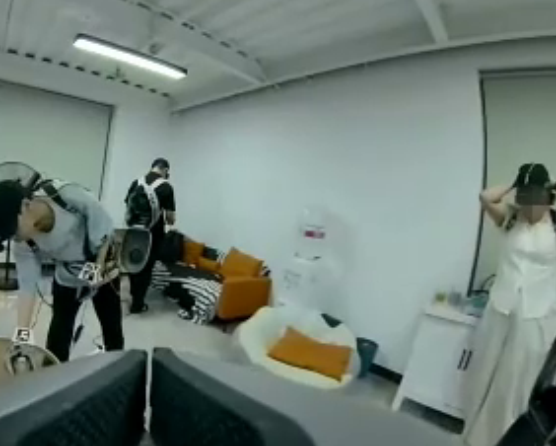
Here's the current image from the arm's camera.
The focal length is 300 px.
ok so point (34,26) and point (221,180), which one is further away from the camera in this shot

Point (221,180)

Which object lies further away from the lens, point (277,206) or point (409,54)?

Point (277,206)

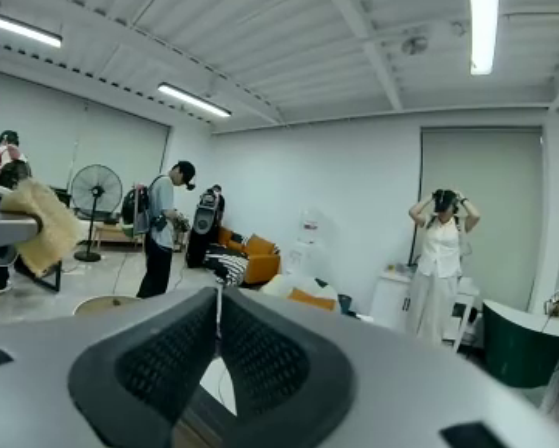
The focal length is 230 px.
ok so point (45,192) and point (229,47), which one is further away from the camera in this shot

Point (229,47)

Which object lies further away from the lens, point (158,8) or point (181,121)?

Point (181,121)

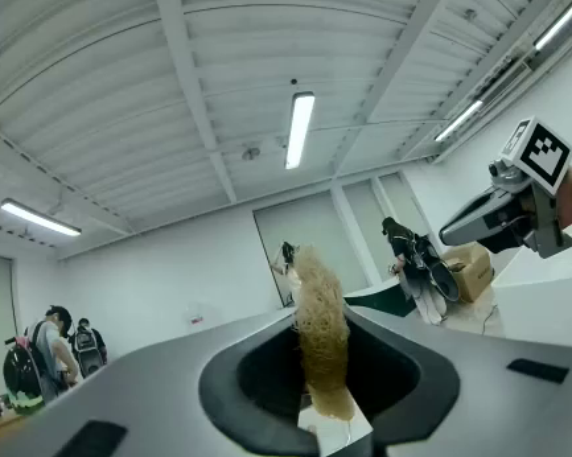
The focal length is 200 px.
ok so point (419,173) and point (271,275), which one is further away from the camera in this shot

Point (419,173)

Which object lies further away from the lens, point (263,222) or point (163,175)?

Point (263,222)

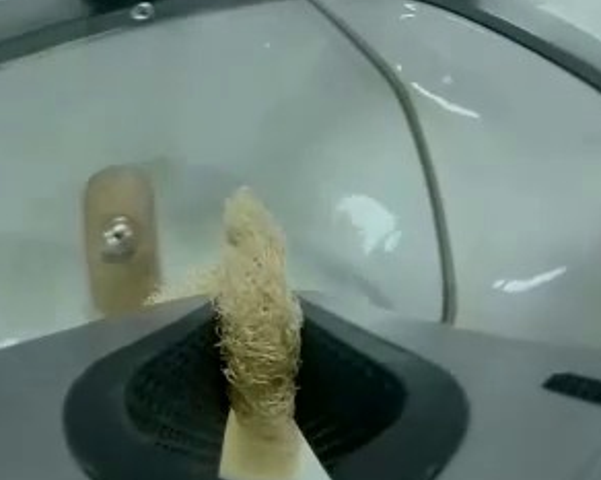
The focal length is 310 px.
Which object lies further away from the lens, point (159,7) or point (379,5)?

Point (379,5)

